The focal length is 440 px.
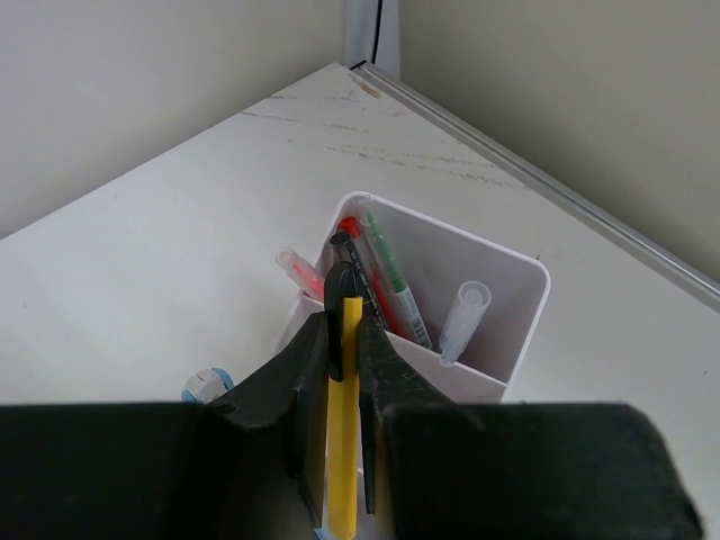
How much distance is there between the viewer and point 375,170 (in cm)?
39.3

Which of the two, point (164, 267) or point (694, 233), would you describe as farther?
point (694, 233)

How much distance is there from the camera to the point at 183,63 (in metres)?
0.362

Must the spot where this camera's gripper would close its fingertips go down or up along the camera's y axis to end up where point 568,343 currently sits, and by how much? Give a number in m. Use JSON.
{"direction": "down", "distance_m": 0.032}

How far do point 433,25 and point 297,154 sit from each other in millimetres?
222

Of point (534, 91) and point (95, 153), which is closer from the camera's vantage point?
point (95, 153)

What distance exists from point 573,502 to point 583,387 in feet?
1.011

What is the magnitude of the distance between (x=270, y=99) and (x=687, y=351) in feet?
1.372

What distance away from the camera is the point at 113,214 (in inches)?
13.45

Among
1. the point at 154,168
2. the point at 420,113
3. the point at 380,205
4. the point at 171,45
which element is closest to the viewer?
the point at 380,205

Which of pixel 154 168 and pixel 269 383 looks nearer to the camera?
pixel 269 383

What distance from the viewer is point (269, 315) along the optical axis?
1.011 feet

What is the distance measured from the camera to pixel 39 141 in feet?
1.037

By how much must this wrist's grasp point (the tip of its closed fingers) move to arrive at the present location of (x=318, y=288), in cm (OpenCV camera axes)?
(-1.3, -1.1, 3.5)

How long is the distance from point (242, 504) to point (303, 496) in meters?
0.023

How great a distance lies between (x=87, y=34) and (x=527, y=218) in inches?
14.15

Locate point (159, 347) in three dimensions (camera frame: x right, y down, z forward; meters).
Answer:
(-0.134, 0.047, 0.288)

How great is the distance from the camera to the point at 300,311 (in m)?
0.189

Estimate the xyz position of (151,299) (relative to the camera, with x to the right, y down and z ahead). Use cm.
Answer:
(-14.8, 1.6, 30.6)

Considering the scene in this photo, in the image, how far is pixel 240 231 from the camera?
0.344m

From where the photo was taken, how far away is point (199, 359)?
0.287 metres

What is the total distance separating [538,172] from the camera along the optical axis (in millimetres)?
426

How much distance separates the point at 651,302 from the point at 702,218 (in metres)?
0.094

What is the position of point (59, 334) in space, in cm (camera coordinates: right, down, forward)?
(-20.0, 3.8, 28.7)

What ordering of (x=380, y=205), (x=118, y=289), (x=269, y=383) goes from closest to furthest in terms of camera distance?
(x=269, y=383) < (x=380, y=205) < (x=118, y=289)

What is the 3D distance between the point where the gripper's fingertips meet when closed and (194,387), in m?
0.062

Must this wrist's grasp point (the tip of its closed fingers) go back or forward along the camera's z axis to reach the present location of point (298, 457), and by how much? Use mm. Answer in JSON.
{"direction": "back", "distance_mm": 88}
